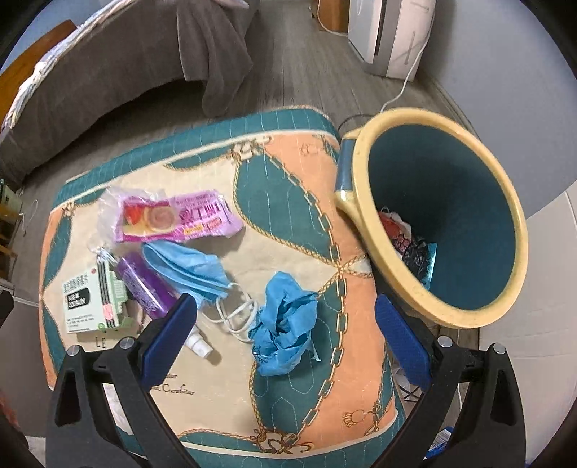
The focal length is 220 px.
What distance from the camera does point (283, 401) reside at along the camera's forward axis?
143 millimetres

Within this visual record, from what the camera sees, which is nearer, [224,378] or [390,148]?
[224,378]

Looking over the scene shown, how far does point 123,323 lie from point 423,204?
1.556 ft

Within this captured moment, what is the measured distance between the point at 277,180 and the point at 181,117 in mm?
647

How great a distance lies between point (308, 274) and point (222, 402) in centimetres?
14.0

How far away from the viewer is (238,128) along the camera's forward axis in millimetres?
243

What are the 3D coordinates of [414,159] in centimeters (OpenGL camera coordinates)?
(18.9, 11.1, -27.1)

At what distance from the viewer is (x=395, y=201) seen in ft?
1.215

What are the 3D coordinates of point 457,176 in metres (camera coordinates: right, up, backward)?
(0.264, 0.092, -0.257)

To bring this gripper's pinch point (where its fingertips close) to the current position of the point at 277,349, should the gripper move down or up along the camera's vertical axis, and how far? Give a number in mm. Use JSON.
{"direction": "down", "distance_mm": 43}

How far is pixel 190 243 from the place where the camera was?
190mm

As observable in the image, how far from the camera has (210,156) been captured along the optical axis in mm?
236

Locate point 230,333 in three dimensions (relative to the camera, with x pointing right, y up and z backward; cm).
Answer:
(-4.6, -8.4, -17.2)

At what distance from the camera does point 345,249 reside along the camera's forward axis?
187 mm

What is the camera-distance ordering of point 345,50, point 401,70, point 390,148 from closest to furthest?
point 390,148
point 401,70
point 345,50

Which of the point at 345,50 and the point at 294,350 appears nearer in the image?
the point at 294,350

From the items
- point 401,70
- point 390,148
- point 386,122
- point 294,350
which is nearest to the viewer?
point 294,350

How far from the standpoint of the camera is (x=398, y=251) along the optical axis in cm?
34.3

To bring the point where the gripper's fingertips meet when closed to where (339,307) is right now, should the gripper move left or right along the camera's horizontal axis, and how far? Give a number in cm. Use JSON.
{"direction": "right", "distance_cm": 4.2}

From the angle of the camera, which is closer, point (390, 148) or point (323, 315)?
point (323, 315)

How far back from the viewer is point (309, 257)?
0.610 feet

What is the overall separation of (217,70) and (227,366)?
0.698m

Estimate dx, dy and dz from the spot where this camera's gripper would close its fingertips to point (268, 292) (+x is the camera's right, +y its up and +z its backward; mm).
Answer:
(-12, -2, -17)

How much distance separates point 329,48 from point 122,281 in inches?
48.31

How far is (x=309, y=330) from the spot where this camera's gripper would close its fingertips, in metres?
0.030

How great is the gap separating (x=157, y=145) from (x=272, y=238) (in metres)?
0.214

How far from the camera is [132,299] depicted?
0.186 metres
